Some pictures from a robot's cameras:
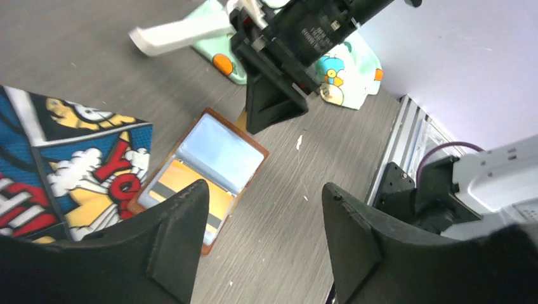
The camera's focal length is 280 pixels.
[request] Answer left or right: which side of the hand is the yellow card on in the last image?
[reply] left
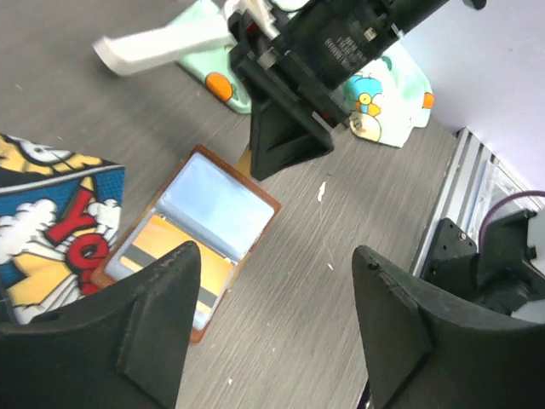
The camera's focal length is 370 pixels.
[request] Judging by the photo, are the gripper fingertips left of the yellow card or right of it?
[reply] right
